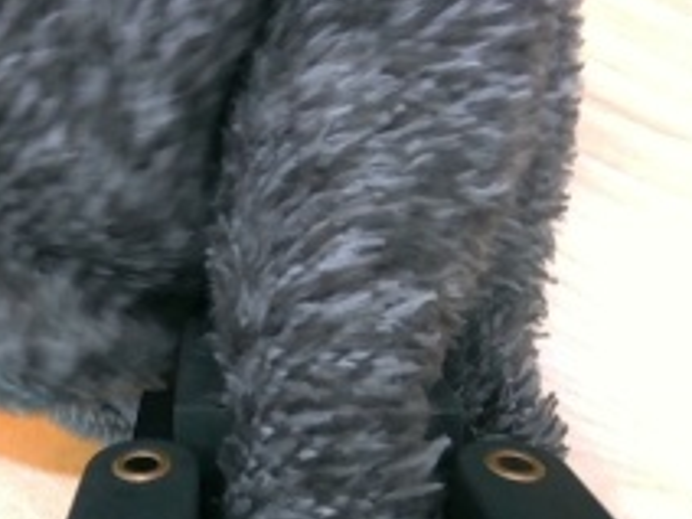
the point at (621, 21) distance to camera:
23.2 centimetres
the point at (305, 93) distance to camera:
7.8 centimetres
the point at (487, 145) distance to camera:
7.9 centimetres
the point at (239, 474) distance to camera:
7.3 centimetres
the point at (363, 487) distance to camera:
7.0 centimetres
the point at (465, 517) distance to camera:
7.2 centimetres
